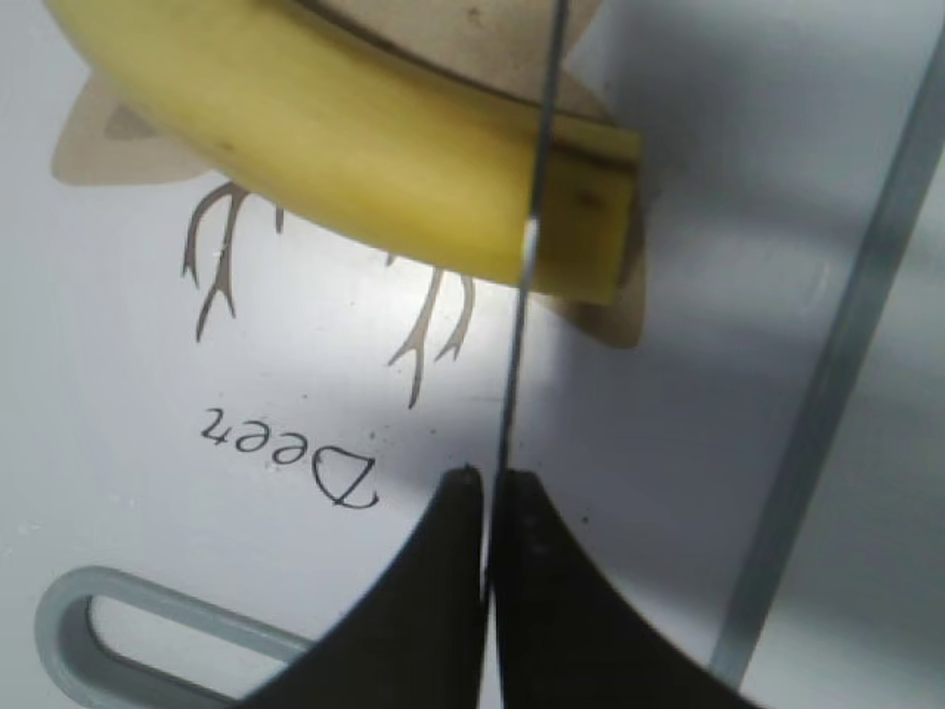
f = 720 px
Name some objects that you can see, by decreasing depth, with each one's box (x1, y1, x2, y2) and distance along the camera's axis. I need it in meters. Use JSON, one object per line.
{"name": "white cutting board", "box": [0, 0, 942, 709], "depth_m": 0.178}
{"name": "white cutting board", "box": [744, 164, 945, 709], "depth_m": 0.167}
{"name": "yellow banana", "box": [47, 0, 639, 303], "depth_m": 0.129}

